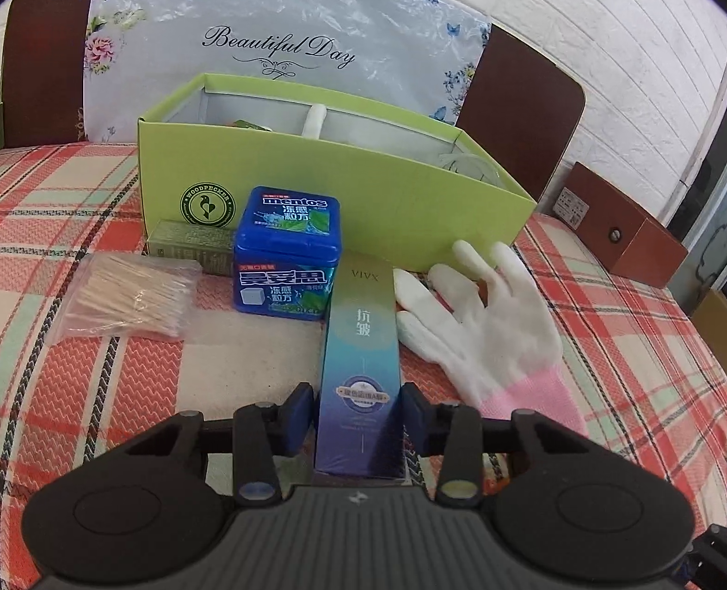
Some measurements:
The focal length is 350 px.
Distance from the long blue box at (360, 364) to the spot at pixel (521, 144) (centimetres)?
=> About 44.5 centimetres, straight-line.
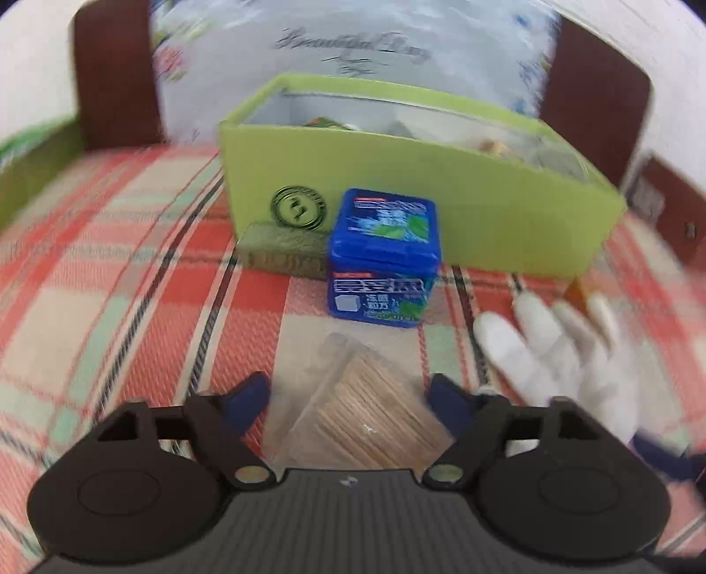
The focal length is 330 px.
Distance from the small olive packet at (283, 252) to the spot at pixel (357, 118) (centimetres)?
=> About 18.0 centimetres, straight-line.
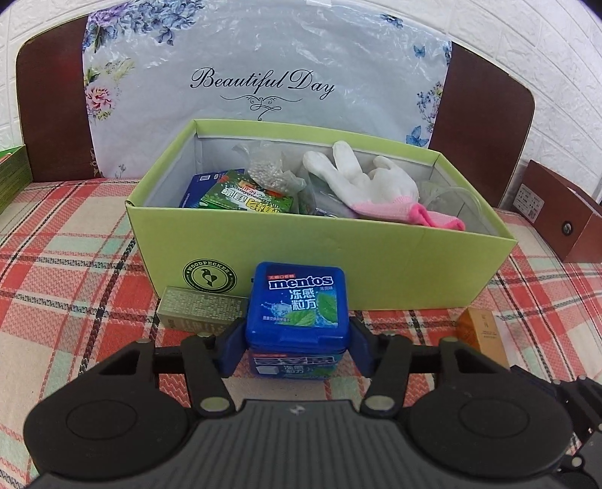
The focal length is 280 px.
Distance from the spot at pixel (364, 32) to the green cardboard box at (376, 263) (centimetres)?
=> About 27.8 centimetres, straight-line.
